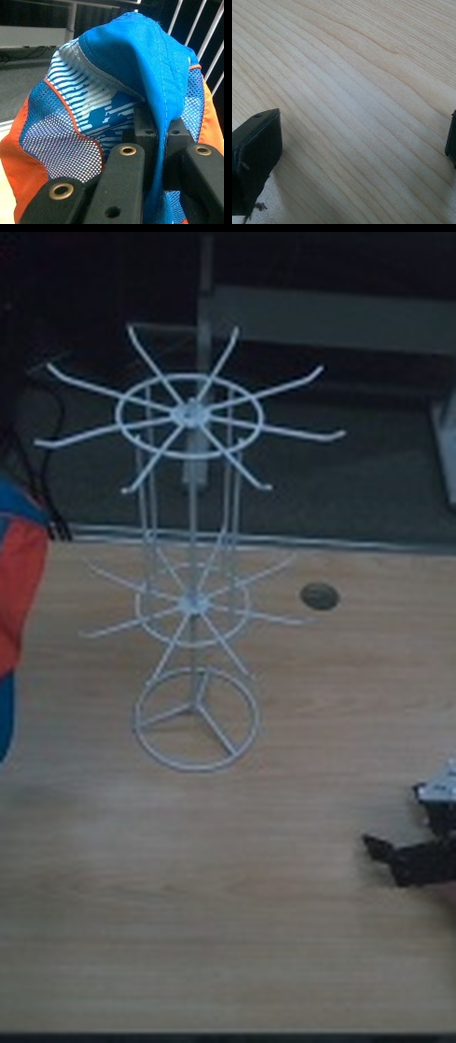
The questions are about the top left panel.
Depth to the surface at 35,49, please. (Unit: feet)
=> 7.5 feet
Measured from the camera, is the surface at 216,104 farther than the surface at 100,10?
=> no
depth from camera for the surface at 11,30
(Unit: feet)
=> 5.1 feet
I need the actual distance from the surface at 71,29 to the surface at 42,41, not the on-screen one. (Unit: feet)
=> 0.8 feet
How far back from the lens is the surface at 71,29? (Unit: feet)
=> 5.8 feet
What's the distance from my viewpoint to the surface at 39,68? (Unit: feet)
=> 6.6 feet
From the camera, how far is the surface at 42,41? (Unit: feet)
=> 5.7 feet
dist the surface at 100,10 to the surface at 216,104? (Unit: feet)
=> 5.3 feet
